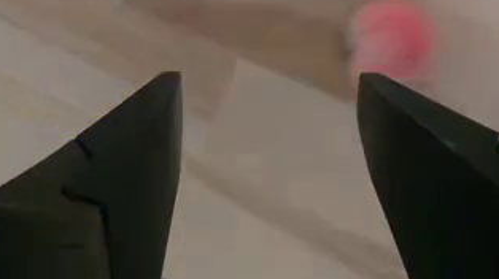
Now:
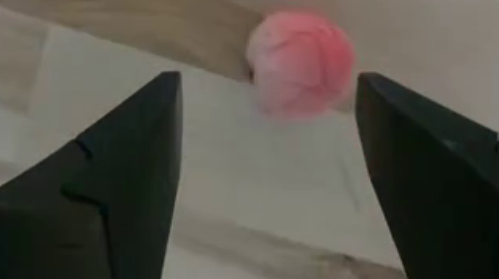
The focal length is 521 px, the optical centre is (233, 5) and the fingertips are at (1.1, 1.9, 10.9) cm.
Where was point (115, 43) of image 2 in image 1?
[280, 75]
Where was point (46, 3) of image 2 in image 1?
[234, 39]
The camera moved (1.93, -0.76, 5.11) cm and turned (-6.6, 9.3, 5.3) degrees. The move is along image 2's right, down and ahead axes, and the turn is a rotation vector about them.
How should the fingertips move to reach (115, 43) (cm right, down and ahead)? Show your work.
In image 1: (280, 75)
Lens distortion: small
Corrected for the turn = (280, 75) rotated by (6.6, -9.3, -5.3) degrees = (199, 14)
Disparity in x = 199 - 115 = 84 px
Pixels from centre = 199 - 233 = -34 px
Depth = (focal length * move right - pixels from centre * move ahead) / disparity = (521 * 1.93 - (-34) * 5.11) / 84 = (1005.53 - (-173.74)) / 84 = 1179.27 / 84 = 14.0 cm
Right of the camera = (x - centre x) * depth / focal length = (115 - 233) * 14.0 / 521 = -3.2 cm
Down from the camera = (y - centre y) * depth / focal length = (43 - 5) * 14.0 / 521 = 1.0 cm
From the fingertips = (right, down, depth) - fingertips = (-3.2, 1.0, 14.0) - (1.1, 1.9, 10.9) = (-4.3, -0.9, 3.1) cm
Between the fingers? no
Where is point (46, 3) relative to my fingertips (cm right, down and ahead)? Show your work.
In image 1: (234, 39)
Lens distortion: small
Corrected for the turn = (234, 39) rotated by (6.6, -9.3, -5.3) degrees = (149, -17)
Disparity in x = 149 - 46 = 103 px
Pixels from centre = 149 - 233 = -84 px
Depth = (focal length * move right - pixels from centre * move ahead) / disparity = (521 * 1.93 - (-84) * 5.11) / 103 = (1005.53 - (-429.24)) / 103 = 1434.77 / 103 = 13.9 cm
Right of the camera = (x - centre x) * depth / focal length = (46 - 233) * 13.9 / 521 = -5.0 cm
Down from the camera = (y - centre y) * depth / focal length = (3 - 5) * 13.9 / 521 = -0.1 cm
From the fingertips = (right, down, depth) - fingertips = (-5.0, -0.1, 13.9) - (1.1, 1.9, 10.9) = (-6.1, -2.0, 3.0) cm
Between the fingers? no
